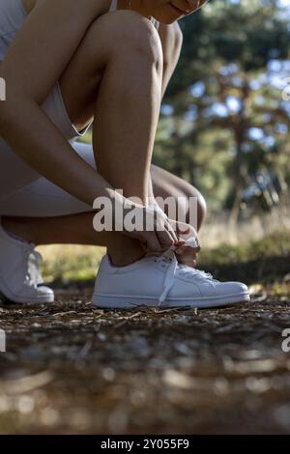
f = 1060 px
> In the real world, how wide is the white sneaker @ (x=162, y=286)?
0.09 m
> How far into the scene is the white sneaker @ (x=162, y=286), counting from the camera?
1.81 m
